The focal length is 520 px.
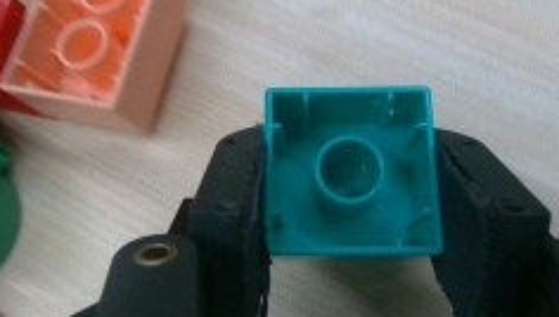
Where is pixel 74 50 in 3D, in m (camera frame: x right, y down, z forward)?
(-0.052, -0.028, 0.132)

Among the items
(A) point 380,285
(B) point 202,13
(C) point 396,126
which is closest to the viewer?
(C) point 396,126

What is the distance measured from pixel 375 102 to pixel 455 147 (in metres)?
0.017

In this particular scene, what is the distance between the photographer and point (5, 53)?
0.128 m

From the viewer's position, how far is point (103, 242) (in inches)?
5.39

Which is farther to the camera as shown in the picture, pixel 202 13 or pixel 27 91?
pixel 202 13

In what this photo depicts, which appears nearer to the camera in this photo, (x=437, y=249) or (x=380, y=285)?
(x=437, y=249)

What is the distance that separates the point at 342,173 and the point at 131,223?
2.57 inches

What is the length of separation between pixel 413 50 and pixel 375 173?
0.188 ft

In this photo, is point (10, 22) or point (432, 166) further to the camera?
point (10, 22)

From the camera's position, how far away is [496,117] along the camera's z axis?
127mm

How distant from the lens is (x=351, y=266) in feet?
0.406

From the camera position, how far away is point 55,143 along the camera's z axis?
148mm

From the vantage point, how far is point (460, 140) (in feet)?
0.301

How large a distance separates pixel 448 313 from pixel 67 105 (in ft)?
0.334

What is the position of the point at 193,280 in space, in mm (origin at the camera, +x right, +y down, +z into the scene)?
(-10, 15, 64)

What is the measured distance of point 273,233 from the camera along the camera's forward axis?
0.301ft

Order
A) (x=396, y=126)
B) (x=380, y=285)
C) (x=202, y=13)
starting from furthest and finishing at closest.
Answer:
(x=202, y=13) → (x=380, y=285) → (x=396, y=126)

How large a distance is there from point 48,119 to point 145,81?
0.127ft

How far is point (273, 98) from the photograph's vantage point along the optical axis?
0.314 ft

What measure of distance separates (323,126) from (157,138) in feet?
0.189

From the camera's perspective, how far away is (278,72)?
0.464ft

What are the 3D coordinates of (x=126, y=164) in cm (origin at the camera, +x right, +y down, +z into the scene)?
(-4.1, 0.1, 14.2)
